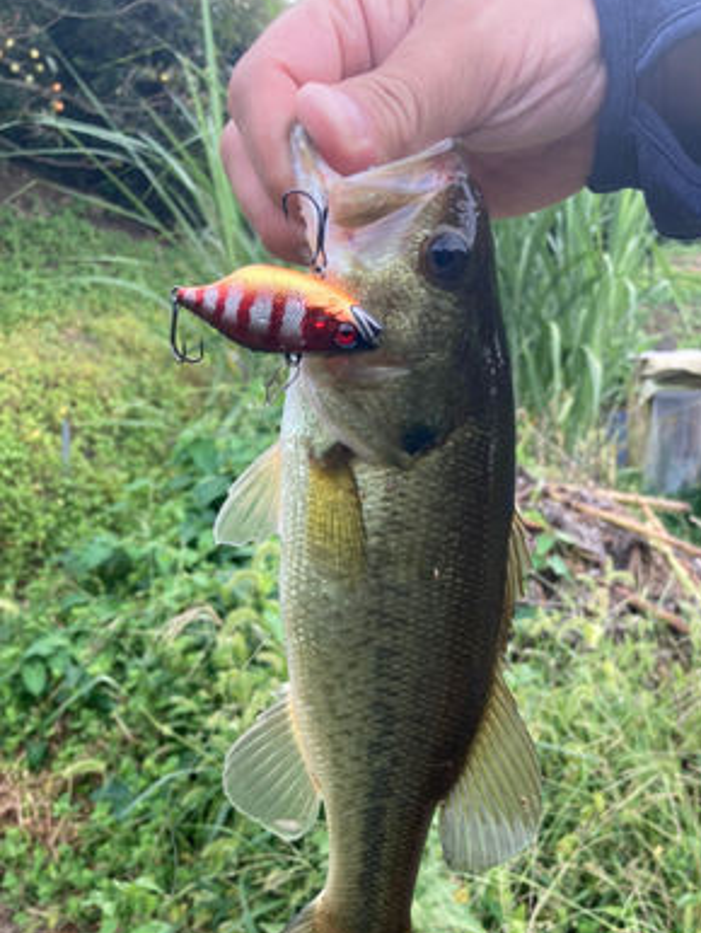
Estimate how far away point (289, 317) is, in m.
0.224
